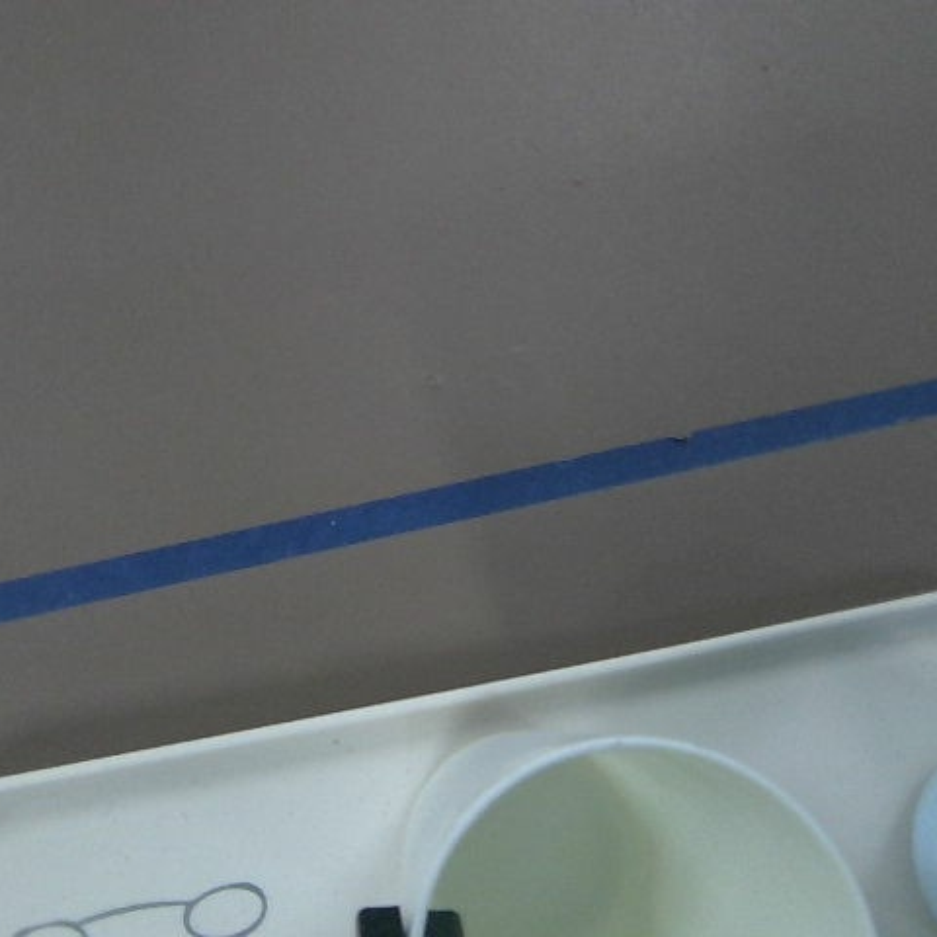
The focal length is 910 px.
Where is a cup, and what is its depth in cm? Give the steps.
Pixel: (623, 834)
Endpoints: (407, 834), (824, 834)
Apparent size = 824 - 407 = 417 px
Real size ≈ 9.0 cm
Depth = focal length · real size / apparent size = 910 · 9.0 / 417 = 19.6 cm
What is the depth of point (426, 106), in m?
0.25
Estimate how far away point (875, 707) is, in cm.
22.6
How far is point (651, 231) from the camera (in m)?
0.25
